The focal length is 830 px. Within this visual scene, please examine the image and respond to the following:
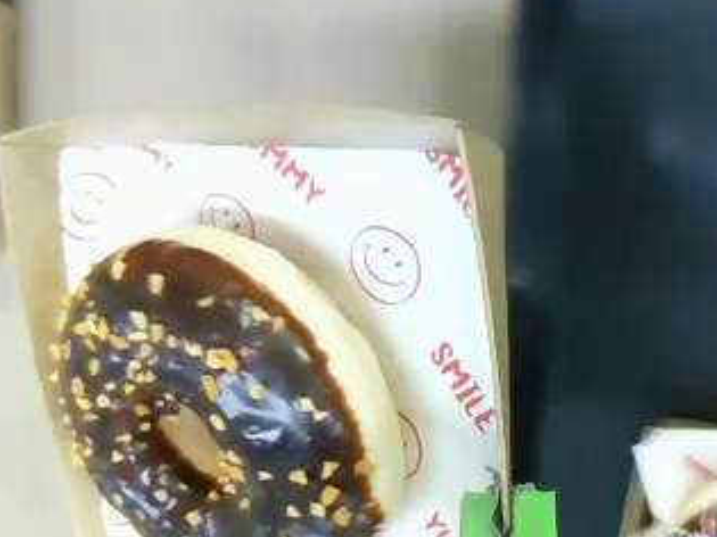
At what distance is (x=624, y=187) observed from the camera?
0.314m

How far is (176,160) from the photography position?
6.58 inches

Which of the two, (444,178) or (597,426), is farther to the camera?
(597,426)

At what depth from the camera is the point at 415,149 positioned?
5.68 inches

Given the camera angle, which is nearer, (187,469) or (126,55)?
(187,469)

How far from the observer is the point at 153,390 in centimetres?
16.5

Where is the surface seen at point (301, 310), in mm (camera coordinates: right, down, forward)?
(-10, 7, 149)

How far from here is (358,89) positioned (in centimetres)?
34.7

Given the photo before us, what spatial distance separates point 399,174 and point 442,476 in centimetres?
6.1

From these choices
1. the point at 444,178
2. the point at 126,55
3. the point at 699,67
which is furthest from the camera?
the point at 126,55

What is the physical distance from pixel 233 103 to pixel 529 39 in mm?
141

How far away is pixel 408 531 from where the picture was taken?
0.170 m

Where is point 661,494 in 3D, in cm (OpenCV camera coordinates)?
(11.7, 8.9, 30.0)

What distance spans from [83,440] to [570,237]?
0.216 metres

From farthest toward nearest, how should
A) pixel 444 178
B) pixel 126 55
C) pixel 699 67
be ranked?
pixel 126 55 > pixel 699 67 > pixel 444 178

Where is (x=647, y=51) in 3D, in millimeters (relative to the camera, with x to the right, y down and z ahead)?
(109, -86, 299)

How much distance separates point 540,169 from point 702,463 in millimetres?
132

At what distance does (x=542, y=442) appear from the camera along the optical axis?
35.4cm

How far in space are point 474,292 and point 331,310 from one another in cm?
2.7

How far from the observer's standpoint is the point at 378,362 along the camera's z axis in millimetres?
159

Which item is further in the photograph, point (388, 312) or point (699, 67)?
point (699, 67)

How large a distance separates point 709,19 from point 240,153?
8.39 inches

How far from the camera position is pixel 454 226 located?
0.478ft
